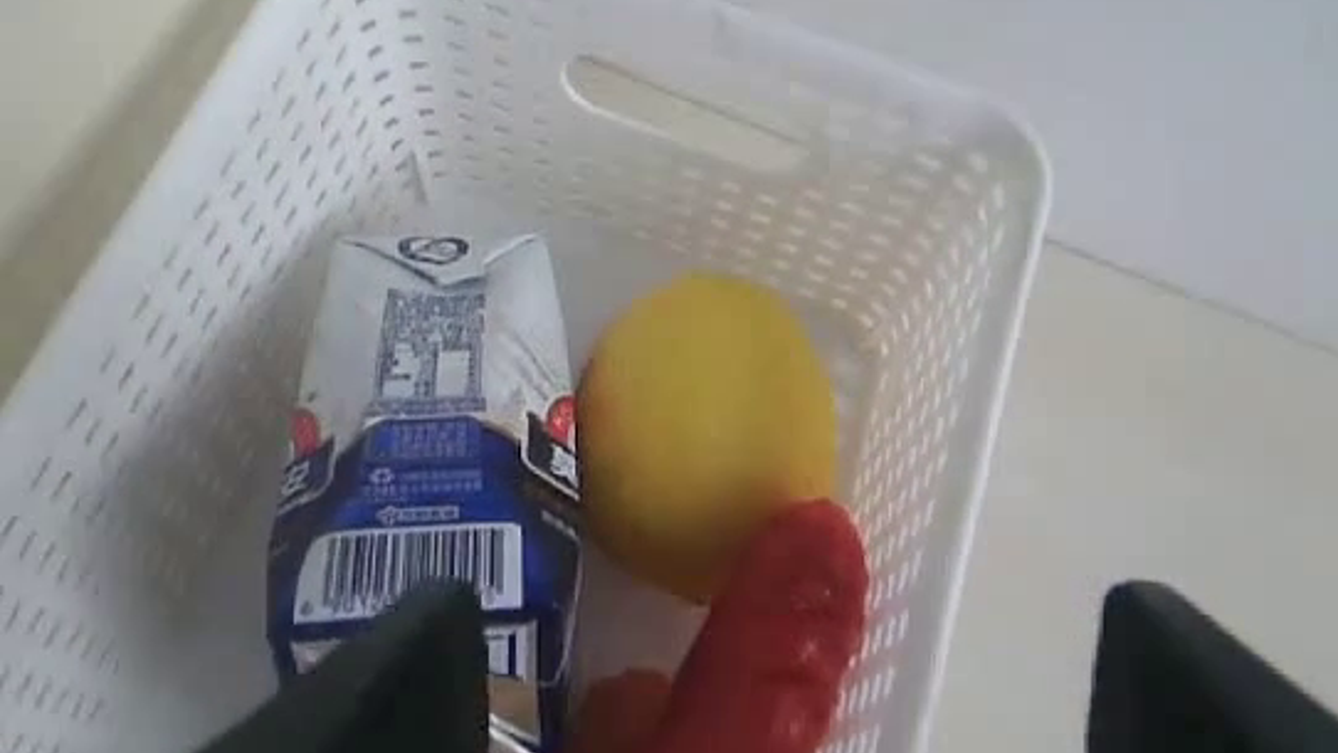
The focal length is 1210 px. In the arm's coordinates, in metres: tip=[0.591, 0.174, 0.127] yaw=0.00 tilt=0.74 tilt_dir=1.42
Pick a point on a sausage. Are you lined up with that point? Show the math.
Sausage: at (714, 736)
Where the gripper would land if lowered straight down: (701, 730)
Offset right in the picture ≈ 0.002 m
Offset up in the picture ≈ -0.001 m
Picture right, in the arm's axes = (cos(yaw), sin(yaw)) = (cos(0.00), sin(0.00)) = (1.000, 0.000)
Picture up, in the arm's axes = (-sin(yaw), cos(yaw)) = (0.000, 1.000)
Move = offset right · picture right + offset up · picture up = 0.002 · (1.000, 0.000) + (-0.001) · (0.000, 1.000) = (0.002, -0.001) m
New position = tip + move = (0.591, 0.174) + (0.002, -0.001) = (0.593, 0.173) m
Distance to move = √(0.002² + (-0.001)²) = 0.002 m
Lined up (within 0.02 m)? 0.002 < 0.02, so yes
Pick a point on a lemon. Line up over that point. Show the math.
Lemon: at (707, 430)
Where the gripper would land if lowered straight down: (701, 730)
Offset right in the picture ≈ 0.000 m
Offset up in the picture ≈ 0.057 m
Picture right, in the arm's axes = (cos(yaw), sin(yaw)) = (cos(0.00), sin(0.00)) = (1.000, 0.000)
Picture up, in the arm's axes = (-sin(yaw), cos(yaw)) = (0.000, 1.000)
Move = offset right · picture right + offset up · picture up = 0.000 · (1.000, 0.000) + 0.057 · (0.000, 1.000) = (0.000, 0.057) m
New position = tip + move = (0.591, 0.174) + (0.000, 0.057) = (0.591, 0.231) m
Distance to move = √(0.000² + 0.057²) = 0.057 m
Lined up before the move (within 0.02 m)? 0.057 ≥ 0.02, so no
